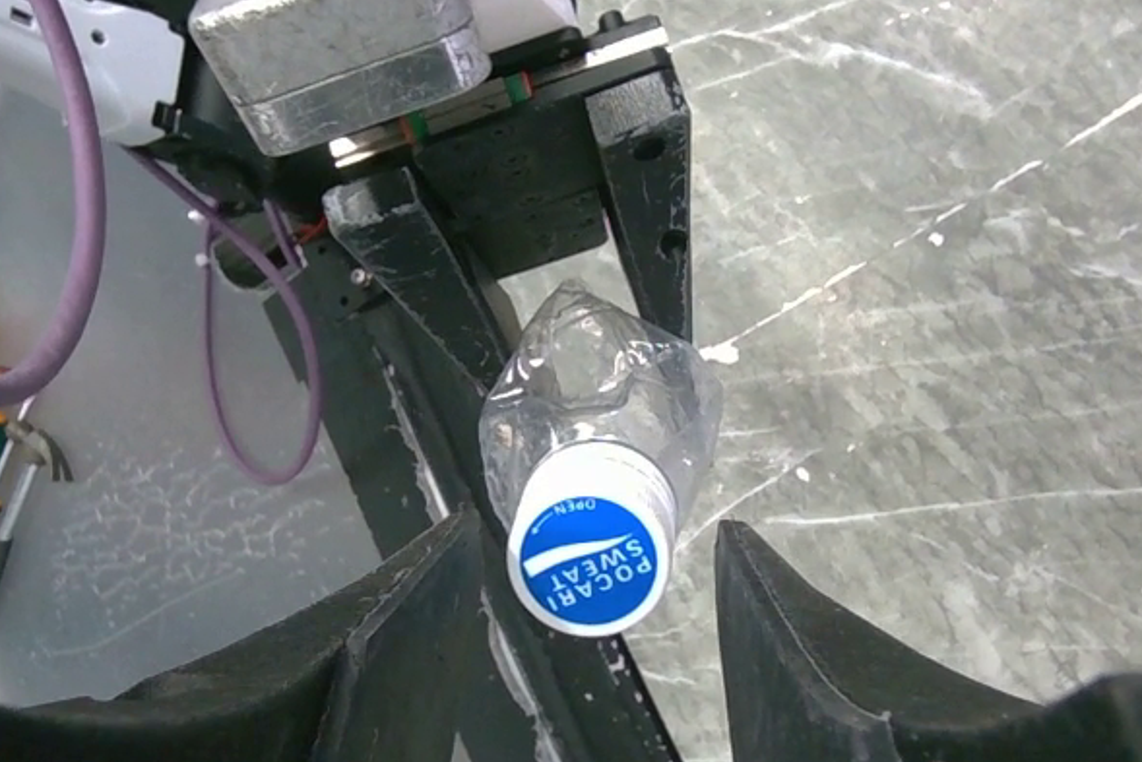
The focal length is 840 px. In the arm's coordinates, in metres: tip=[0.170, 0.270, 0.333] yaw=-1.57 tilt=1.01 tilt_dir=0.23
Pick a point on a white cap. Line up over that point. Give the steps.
White cap: at (596, 520)
Spot straight below the gripper: (593, 536)
Error right in the picture ≈ 0.003 m
Error up in the picture ≈ 0.003 m
Picture right, in the arm's axes = (cos(yaw), sin(yaw)) = (cos(-1.57), sin(-1.57)) = (0.001, -1.000)
Picture up, in the arm's axes = (-sin(yaw), cos(yaw)) = (1.000, 0.001)
Move = error right · picture right + error up · picture up = 0.003 · (0.001, -1.000) + 0.003 · (1.000, 0.001) = (0.003, -0.003) m
Goal = tip + move = (0.170, 0.270) + (0.003, -0.003) = (0.173, 0.267) m
Length of the move = √(0.003² + (-0.003)²) = 0.004 m
Lined up before the move (within 0.02 m)? 0.004 < 0.02, so yes
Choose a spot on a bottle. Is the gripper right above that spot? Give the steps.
Bottle: at (607, 396)
Spot straight below the gripper: (593, 536)
Error right in the picture ≈ -0.015 m
Error up in the picture ≈ 0.032 m
Picture right, in the arm's axes = (cos(yaw), sin(yaw)) = (cos(-1.57), sin(-1.57)) = (0.001, -1.000)
Picture up, in the arm's axes = (-sin(yaw), cos(yaw)) = (1.000, 0.001)
Move = error right · picture right + error up · picture up = -0.015 · (0.001, -1.000) + 0.032 · (1.000, 0.001) = (0.032, 0.015) m
Goal = tip + move = (0.170, 0.270) + (0.032, 0.015) = (0.202, 0.285) m
Length of the move = √(0.032² + 0.015²) = 0.035 m
Lined up (within 0.02 m)? 0.035 ≥ 0.02, so no
